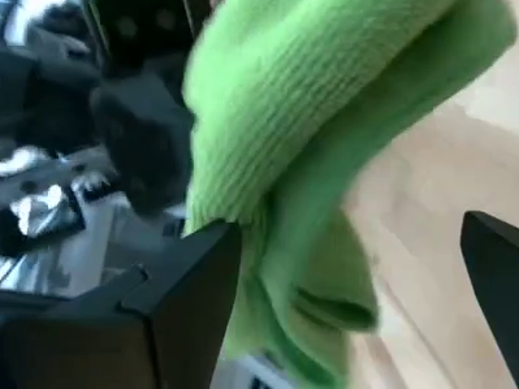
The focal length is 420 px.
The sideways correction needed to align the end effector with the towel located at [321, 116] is 0.007 metres left.
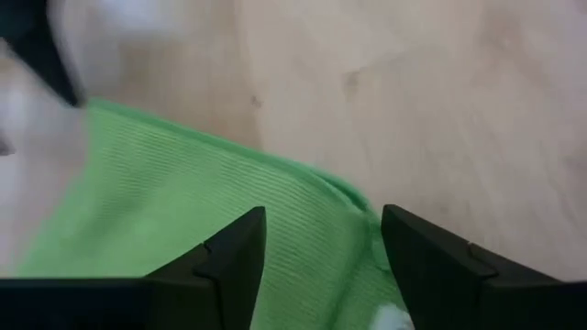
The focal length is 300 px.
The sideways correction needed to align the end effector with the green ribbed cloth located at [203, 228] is 0.056 metres left.
